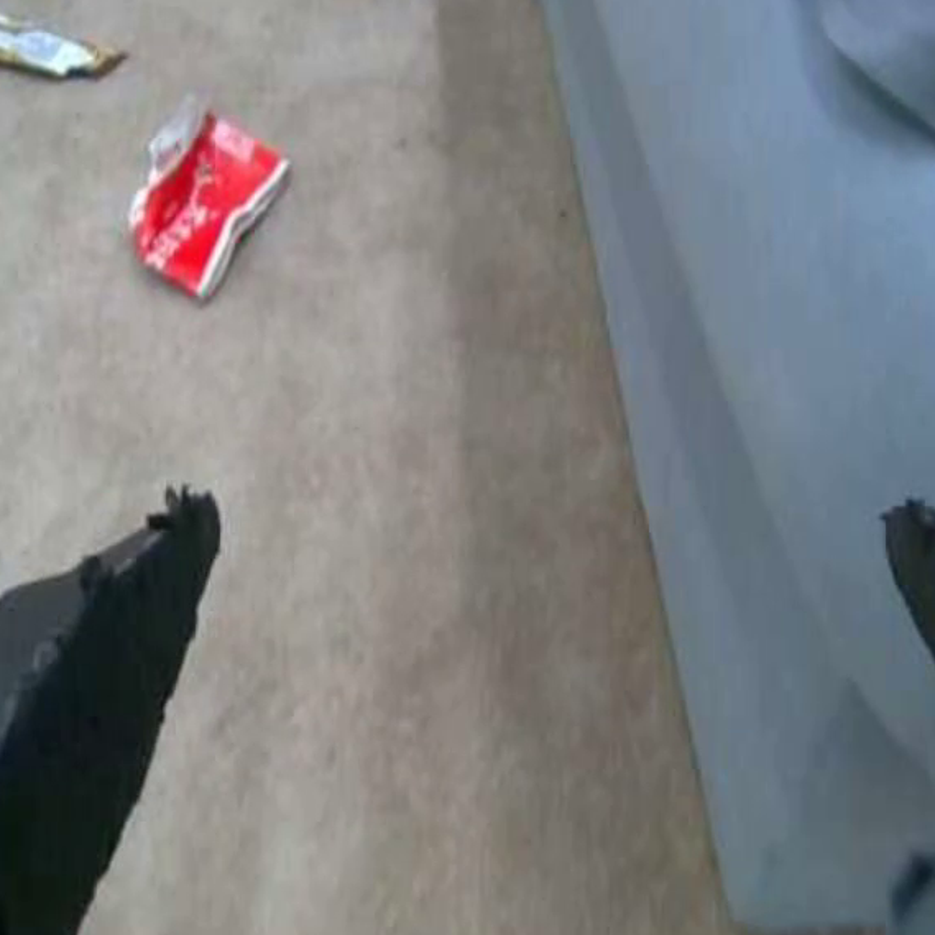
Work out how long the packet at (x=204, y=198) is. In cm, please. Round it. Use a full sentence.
The maximum extent of the packet at (x=204, y=198) is roughly 15 cm.
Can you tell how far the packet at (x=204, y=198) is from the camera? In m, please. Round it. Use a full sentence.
Looking through the camera, the packet at (x=204, y=198) is about 0.69 m away.
